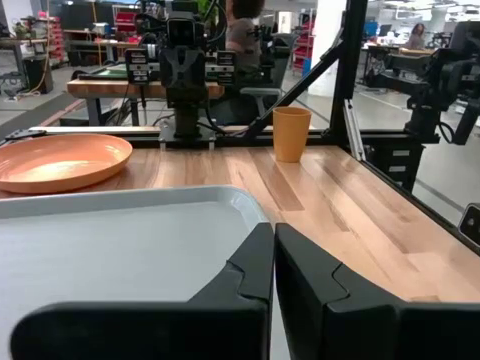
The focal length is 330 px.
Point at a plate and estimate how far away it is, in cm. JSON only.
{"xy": [50, 164], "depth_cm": 61.4}
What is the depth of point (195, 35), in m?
0.54
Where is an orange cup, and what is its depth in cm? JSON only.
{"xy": [292, 118], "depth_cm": 63.2}
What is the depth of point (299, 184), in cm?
57.8
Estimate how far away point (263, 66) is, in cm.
60.0
